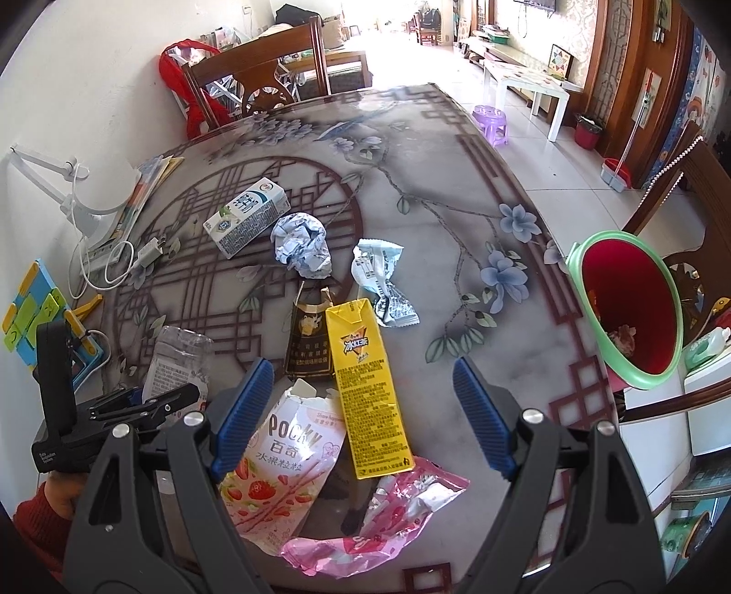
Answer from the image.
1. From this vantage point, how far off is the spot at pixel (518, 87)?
51.7 in
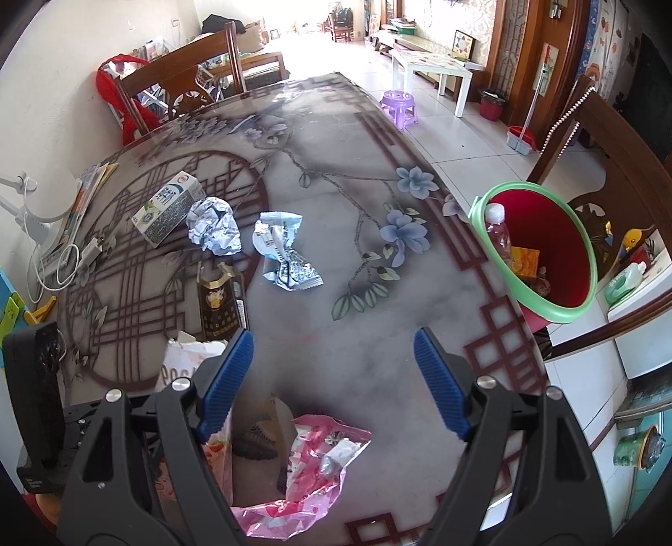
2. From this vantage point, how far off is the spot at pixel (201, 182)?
14.3 in
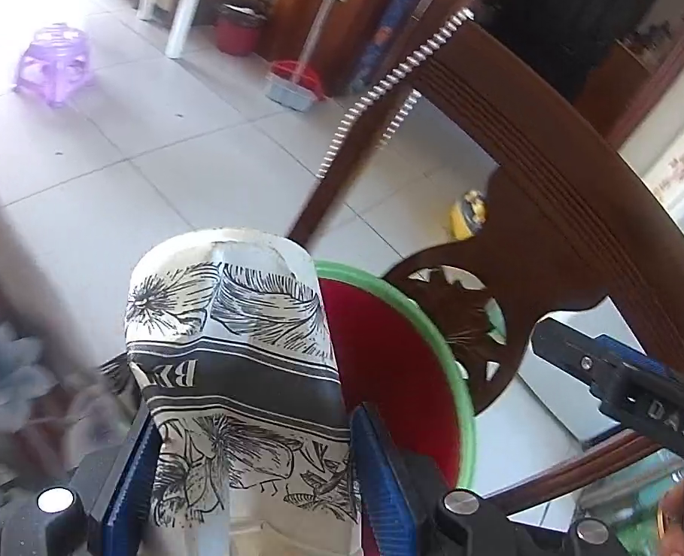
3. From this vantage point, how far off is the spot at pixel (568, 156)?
13.1 in
